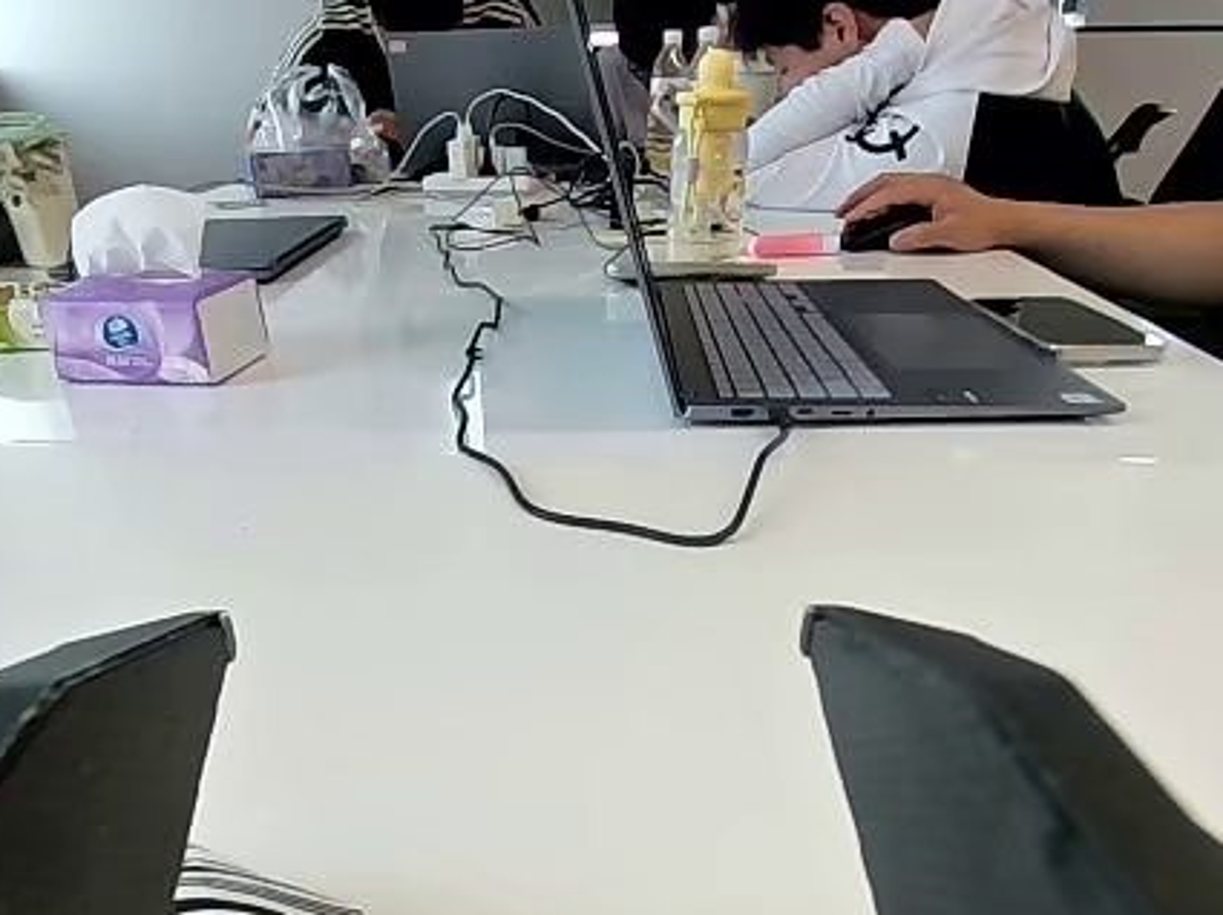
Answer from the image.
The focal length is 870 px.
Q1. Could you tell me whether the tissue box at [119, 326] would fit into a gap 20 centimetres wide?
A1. yep

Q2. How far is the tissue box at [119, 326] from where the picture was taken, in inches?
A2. 24.3 inches

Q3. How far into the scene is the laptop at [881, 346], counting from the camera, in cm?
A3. 63.8 centimetres

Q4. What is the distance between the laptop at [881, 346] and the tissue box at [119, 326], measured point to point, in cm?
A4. 54.7 centimetres

